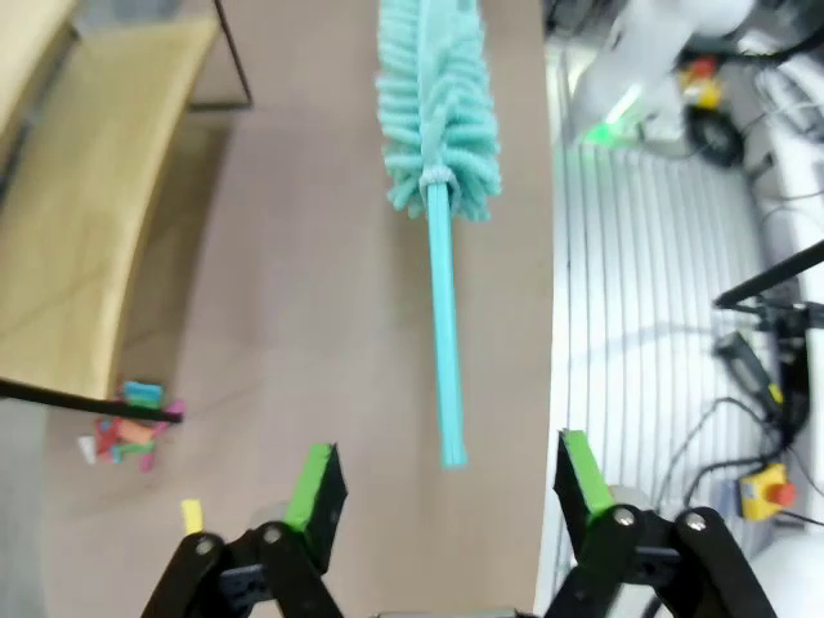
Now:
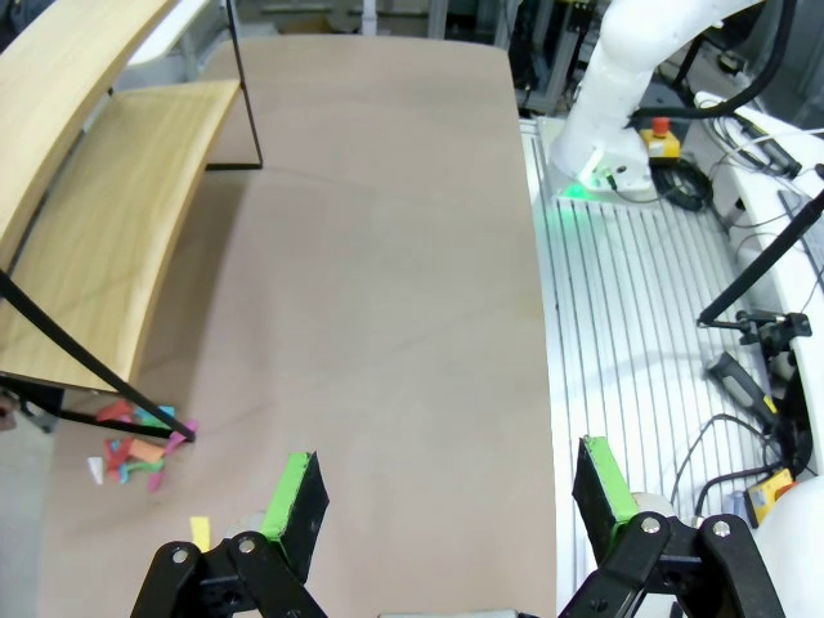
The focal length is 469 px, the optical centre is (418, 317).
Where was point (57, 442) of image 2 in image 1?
[49, 420]
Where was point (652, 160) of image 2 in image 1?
[685, 108]
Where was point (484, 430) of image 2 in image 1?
[480, 420]
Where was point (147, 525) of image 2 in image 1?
[141, 506]
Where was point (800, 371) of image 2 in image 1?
[809, 364]
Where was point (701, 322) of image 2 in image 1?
[717, 304]
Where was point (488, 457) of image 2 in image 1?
[482, 448]
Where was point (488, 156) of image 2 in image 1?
[507, 100]
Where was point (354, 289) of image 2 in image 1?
[350, 255]
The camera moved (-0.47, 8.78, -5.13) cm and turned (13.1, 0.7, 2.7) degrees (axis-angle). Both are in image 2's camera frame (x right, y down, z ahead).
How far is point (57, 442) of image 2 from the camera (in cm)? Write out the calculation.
Match in image 1: (49, 420)
Lens distortion: too large to triangulate
Estimated depth ≈ 43.5 cm
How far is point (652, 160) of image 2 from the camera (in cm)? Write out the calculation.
Match in image 1: (685, 108)
Lens distortion: too large to triangulate
Estimated depth ≈ 89.9 cm
